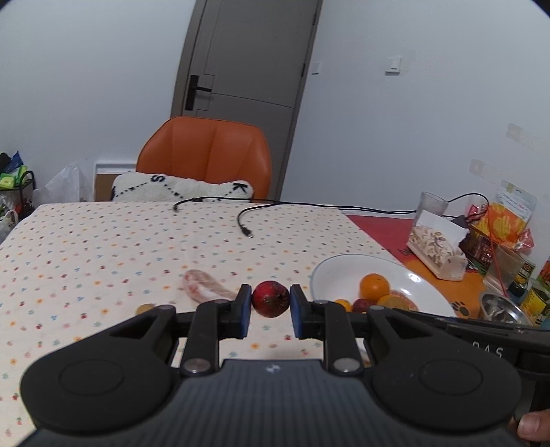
From where the camera sits, does the surface at (295,59) lie nearer than the surface at (89,224)? (Y/N)
N

the depth at the surface at (213,297), in inches? Digits only.
10.0

Looking at this photo, what's the depth of the surface at (193,171), in inches? Digits only.
34.2

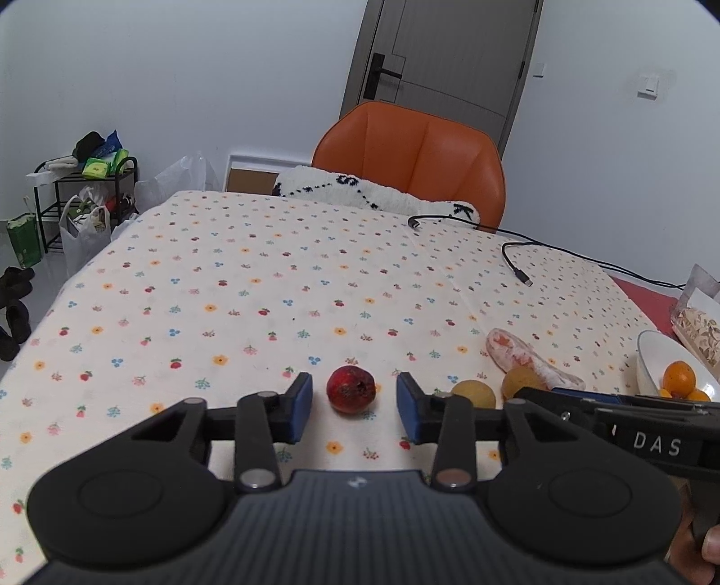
From where the camera sits, does the surface at (488,102) lie nearer than the surface at (187,425)? (Y/N)
N

the depth at the surface at (459,265), in inches? Digits only.
13.9

Looking at this photo, what's the depth of the surface at (198,77), in inches? Digits only.
46.1

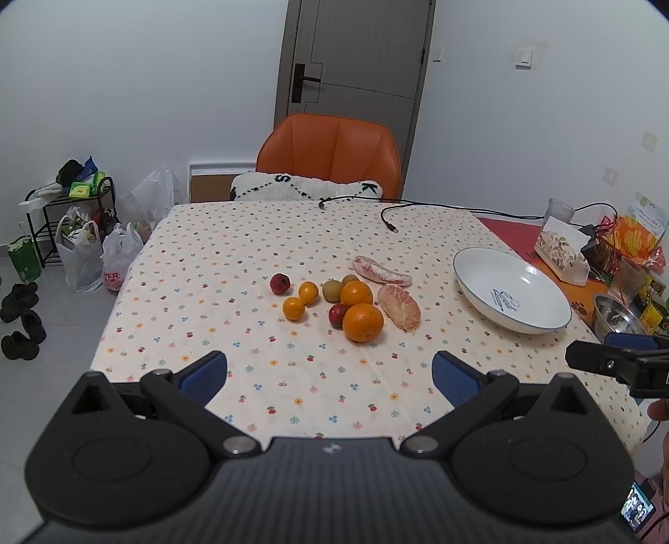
From where the camera sits, does the surface at (489,274) lie nearer than the surface at (521,191)? (Y/N)
Y

the depth at the surface at (123,247), in inches? Digits only.
48.7

Looking at this photo, what's the depth of the surface at (552,122), in inches? Digits only.
32.6

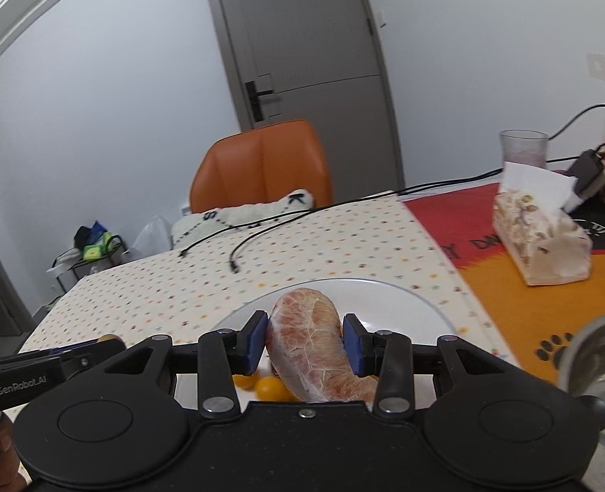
From where the camera sits, does the surface at (247,249) lie nearer than the surface at (228,82)? (Y/N)
Y

the depth at the surface at (473,287), in inches? Digits only.
10.7

Looking at this photo, what's the depth of the surface at (138,354), in inches? Digits only.
3.1

